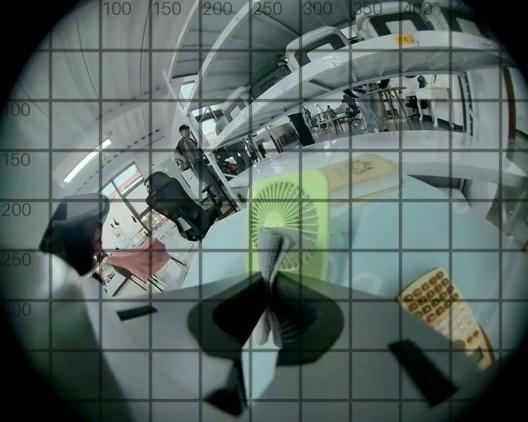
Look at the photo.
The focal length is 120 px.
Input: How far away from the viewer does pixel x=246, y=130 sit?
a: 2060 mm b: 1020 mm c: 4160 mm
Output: b: 1020 mm
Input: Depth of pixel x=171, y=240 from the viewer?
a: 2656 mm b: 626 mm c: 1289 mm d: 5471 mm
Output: a: 2656 mm
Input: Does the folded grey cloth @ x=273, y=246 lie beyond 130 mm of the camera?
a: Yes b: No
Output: b: No
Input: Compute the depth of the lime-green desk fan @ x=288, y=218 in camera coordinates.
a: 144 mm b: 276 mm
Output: a: 144 mm
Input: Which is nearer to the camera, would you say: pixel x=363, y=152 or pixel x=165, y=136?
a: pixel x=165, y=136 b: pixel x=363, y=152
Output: b: pixel x=363, y=152
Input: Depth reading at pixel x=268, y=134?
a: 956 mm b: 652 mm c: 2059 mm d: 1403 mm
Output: c: 2059 mm
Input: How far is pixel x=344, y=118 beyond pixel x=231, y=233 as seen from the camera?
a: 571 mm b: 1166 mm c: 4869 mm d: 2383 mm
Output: d: 2383 mm
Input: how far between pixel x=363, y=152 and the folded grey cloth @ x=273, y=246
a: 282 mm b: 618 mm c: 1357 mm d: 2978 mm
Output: b: 618 mm
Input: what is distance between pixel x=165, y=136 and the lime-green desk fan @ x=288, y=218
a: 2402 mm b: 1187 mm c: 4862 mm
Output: c: 4862 mm
